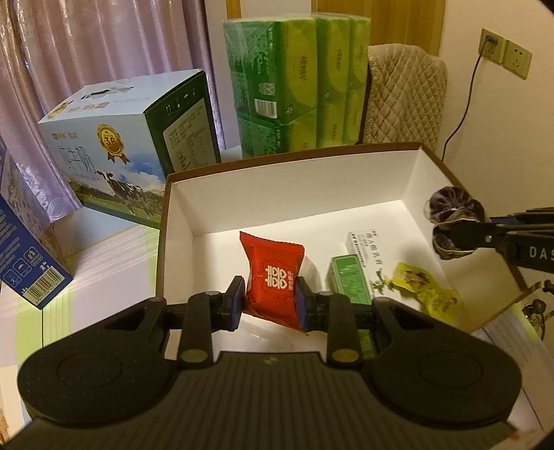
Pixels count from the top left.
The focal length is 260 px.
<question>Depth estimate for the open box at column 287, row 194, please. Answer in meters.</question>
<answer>0.335 m</answer>
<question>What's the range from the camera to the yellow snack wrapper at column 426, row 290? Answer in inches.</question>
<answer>10.1 in</answer>
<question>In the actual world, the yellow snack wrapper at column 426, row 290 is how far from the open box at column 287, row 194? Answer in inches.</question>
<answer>8.5 in</answer>
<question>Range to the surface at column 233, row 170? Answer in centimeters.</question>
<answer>29.1 cm</answer>
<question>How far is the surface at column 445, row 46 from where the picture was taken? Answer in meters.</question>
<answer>0.532 m</answer>
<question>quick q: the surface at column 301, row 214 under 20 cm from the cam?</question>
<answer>no</answer>
